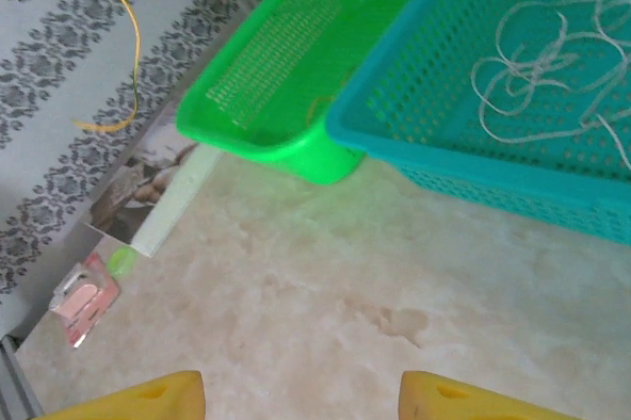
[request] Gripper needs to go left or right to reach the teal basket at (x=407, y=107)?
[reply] right
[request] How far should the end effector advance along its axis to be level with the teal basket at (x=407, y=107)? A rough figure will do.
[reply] 30 cm
